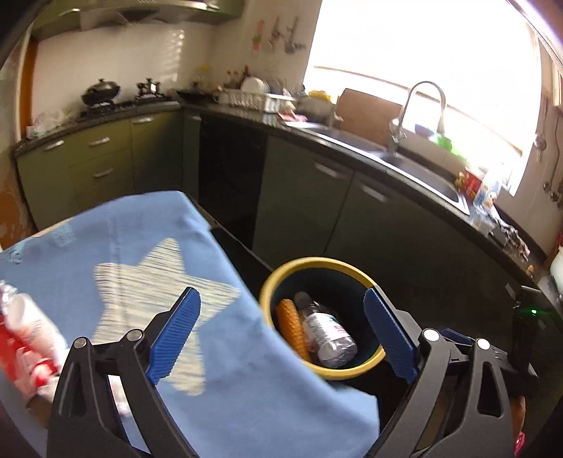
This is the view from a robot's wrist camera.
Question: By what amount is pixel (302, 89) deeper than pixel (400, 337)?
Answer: 107.0 centimetres

